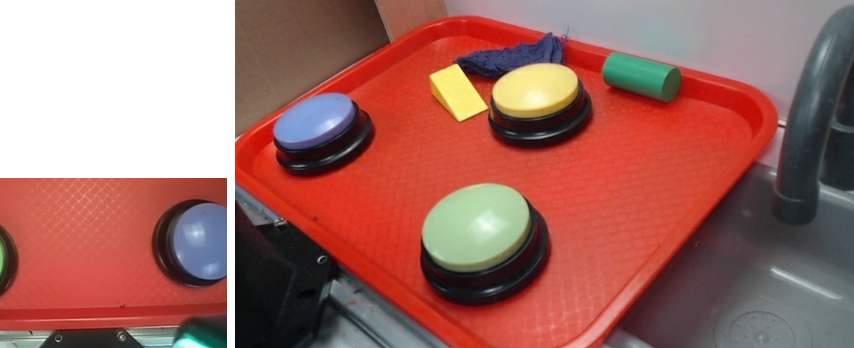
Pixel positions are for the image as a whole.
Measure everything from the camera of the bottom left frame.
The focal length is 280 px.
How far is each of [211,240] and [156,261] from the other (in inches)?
2.19

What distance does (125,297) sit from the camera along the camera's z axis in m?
0.287

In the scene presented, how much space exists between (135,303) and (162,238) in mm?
69

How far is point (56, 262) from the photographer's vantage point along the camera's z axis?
0.906ft

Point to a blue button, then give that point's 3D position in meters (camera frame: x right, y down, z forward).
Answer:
(206, 240), at (0.083, -0.020, 0.265)

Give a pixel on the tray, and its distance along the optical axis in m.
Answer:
(67, 234), 0.279 m

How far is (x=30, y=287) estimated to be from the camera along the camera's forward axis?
0.271 m

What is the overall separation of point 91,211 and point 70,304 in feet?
0.314

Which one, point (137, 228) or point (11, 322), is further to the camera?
point (137, 228)

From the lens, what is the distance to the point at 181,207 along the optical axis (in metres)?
0.283

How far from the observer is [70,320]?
0.863 ft

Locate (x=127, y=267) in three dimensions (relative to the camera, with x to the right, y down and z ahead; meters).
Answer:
(0.014, 0.005, 0.288)

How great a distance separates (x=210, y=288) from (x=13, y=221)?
21.0cm

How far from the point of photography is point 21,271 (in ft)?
0.884

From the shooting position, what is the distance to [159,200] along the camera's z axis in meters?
0.297

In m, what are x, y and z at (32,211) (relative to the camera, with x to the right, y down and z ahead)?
(-0.080, -0.052, 0.273)

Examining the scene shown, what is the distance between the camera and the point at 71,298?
278mm
